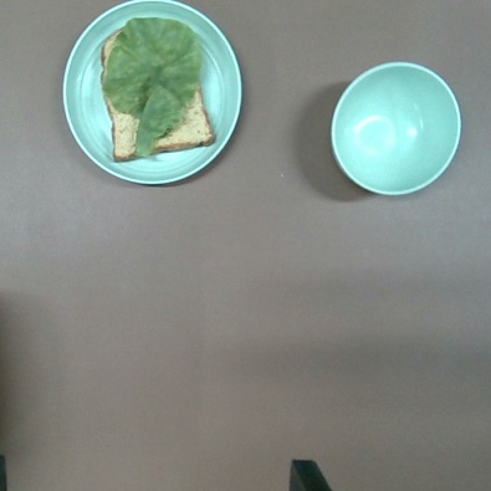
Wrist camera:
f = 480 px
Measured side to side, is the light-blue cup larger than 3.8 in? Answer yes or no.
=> yes
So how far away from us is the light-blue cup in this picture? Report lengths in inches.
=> 21.5
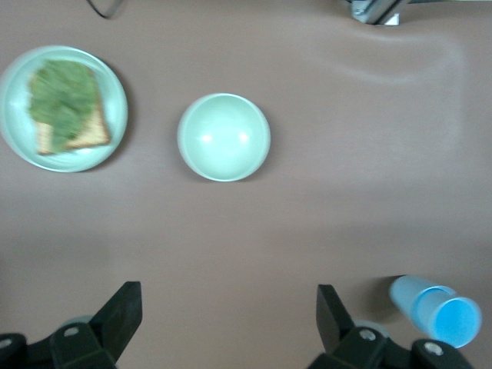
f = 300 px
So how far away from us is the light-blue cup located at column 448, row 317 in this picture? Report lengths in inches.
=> 17.6
